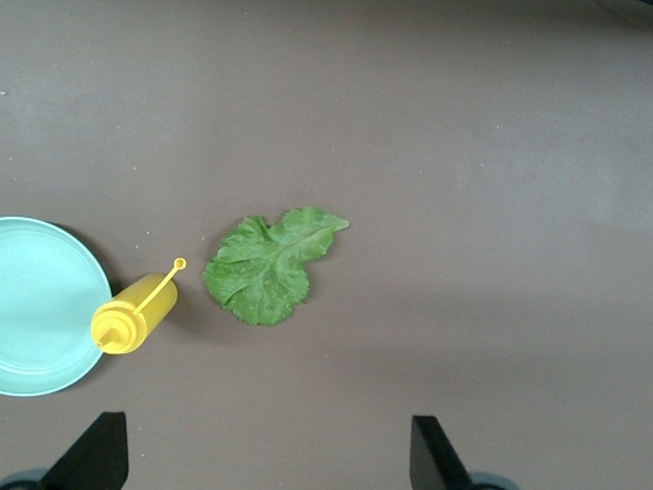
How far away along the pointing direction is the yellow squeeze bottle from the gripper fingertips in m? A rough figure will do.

0.24

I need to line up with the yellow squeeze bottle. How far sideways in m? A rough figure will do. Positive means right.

-0.14

